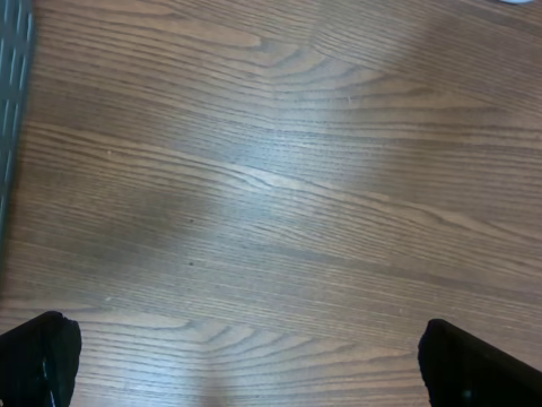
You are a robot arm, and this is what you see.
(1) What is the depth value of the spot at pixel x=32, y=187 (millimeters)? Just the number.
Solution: 318
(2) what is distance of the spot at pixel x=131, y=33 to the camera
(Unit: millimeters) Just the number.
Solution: 321
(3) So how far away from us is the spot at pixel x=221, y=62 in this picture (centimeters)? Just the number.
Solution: 34
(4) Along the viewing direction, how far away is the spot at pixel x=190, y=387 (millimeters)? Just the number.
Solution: 373
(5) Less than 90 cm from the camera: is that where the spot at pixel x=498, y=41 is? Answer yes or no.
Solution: yes
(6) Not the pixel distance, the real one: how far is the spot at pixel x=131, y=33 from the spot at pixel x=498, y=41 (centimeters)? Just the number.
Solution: 37
